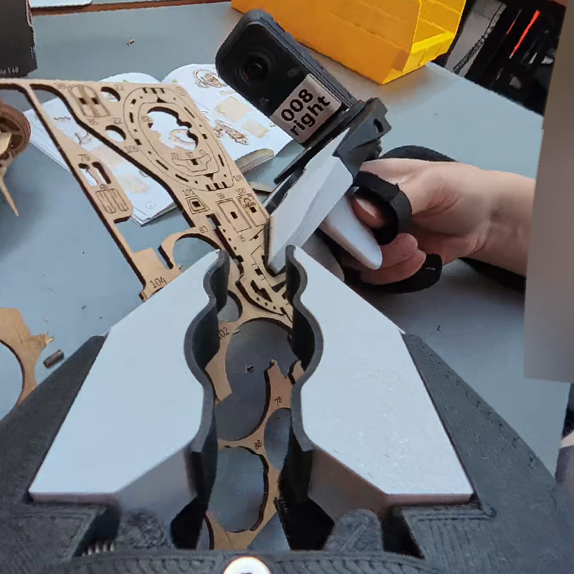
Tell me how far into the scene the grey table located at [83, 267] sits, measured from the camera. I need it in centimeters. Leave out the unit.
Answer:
23
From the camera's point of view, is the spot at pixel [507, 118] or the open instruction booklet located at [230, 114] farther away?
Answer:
spot at pixel [507, 118]
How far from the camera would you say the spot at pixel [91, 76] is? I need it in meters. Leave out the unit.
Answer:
0.38
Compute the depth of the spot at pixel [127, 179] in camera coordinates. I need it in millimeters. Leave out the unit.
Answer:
287
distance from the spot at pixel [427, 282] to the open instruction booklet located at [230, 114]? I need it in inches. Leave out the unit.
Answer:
9
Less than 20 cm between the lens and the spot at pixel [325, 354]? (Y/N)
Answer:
Y
